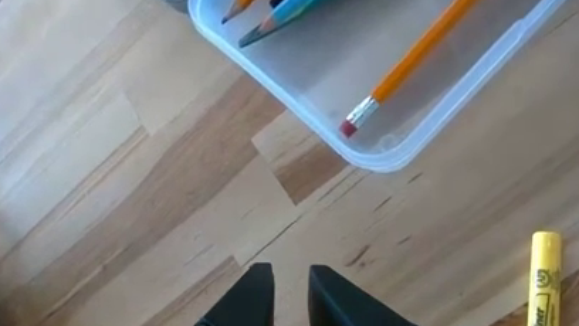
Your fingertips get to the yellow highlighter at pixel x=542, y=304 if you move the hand 9 centimetres to the right, 3 centimetres down and 4 centimetres forward.
